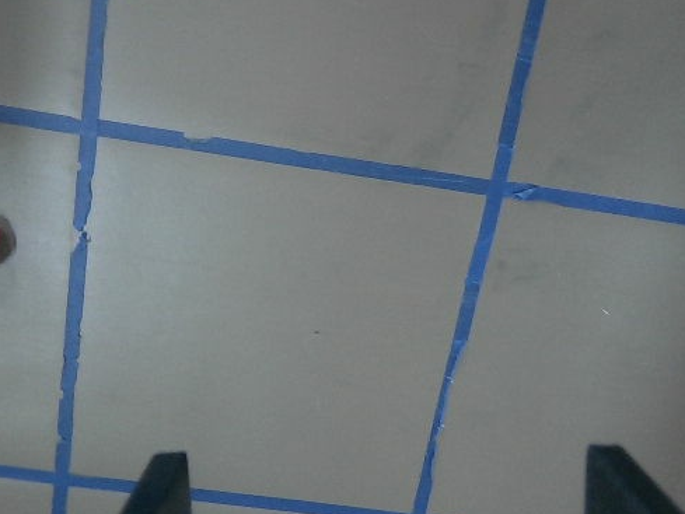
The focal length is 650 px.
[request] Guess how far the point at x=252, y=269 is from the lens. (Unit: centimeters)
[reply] ~40.1 cm.
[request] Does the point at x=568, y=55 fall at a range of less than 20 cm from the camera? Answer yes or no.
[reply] No.
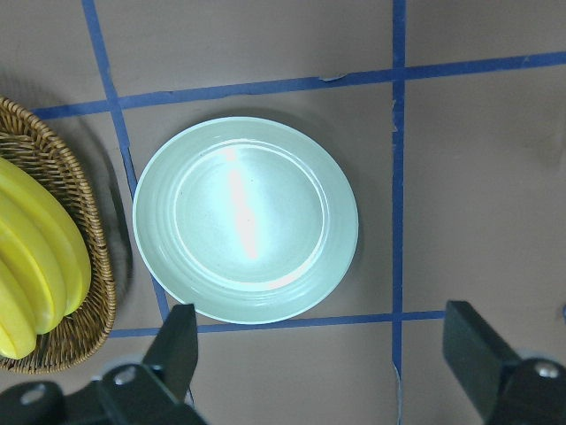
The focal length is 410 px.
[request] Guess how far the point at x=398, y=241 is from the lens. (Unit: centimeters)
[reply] ~38.9 cm.
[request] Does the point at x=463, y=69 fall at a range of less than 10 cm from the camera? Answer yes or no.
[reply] No.
